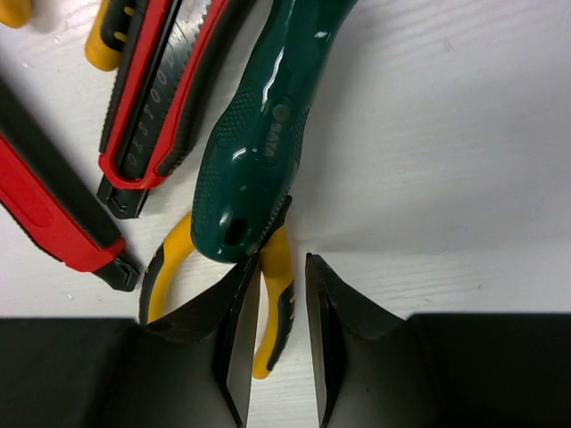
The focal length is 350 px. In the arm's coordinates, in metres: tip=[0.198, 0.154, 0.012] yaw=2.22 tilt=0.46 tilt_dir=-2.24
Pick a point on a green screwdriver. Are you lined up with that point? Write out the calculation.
Green screwdriver: pixel (259, 152)
Where the gripper would land: (282, 261)
Offset right in the picture ≈ -0.004 m
Offset up in the picture ≈ 0.052 m
Picture right, in the arm's axes = (cos(yaw), sin(yaw)) = (cos(2.22), sin(2.22)) = (-0.605, 0.797)
Picture up, in the arm's axes = (-sin(yaw), cos(yaw)) = (-0.797, -0.605)
Move = offset right · picture right + offset up · picture up = -0.004 · (-0.605, 0.797) + 0.052 · (-0.797, -0.605) = (-0.039, -0.035) m
New position = tip + move = (0.198, 0.154) + (-0.039, -0.035) = (0.159, 0.119) m
Distance to move = √((-0.039)² + (-0.035)²) = 0.052 m
Lined up (within 0.02 m)? 0.052 ≥ 0.02, so no
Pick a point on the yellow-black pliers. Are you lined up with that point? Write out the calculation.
Yellow-black pliers: pixel (277, 299)
Where the gripper would land: (282, 261)
Offset right in the picture ≈ -0.002 m
Offset up in the picture ≈ -0.020 m
Picture right, in the arm's axes = (cos(yaw), sin(yaw)) = (cos(2.22), sin(2.22)) = (-0.605, 0.797)
Picture up, in the arm's axes = (-sin(yaw), cos(yaw)) = (-0.797, -0.605)
Move = offset right · picture right + offset up · picture up = -0.002 · (-0.605, 0.797) + (-0.020) · (-0.797, -0.605) = (0.017, 0.011) m
New position = tip + move = (0.198, 0.154) + (0.017, 0.011) = (0.215, 0.165) m
Distance to move = √(0.017² + 0.011²) = 0.02025 m
Lined up (within 0.02 m)? 0.02025 ≥ 0.02, so no
